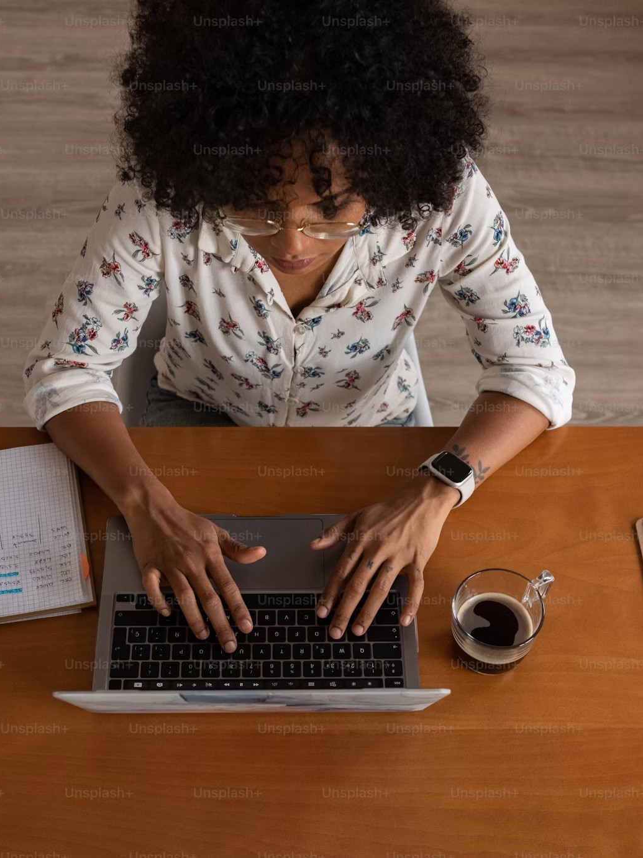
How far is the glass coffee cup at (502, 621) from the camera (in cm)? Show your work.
Edge pixels: (501, 568), (501, 673)
Physical size ≈ 12.8 cm
Size in the image = 673 - 568 = 105 px
Focal length ≈ 920 px
Distance from the camera = focal length * physical size / size in the image = 920 * 12.8 / 105 = 112.2 cm
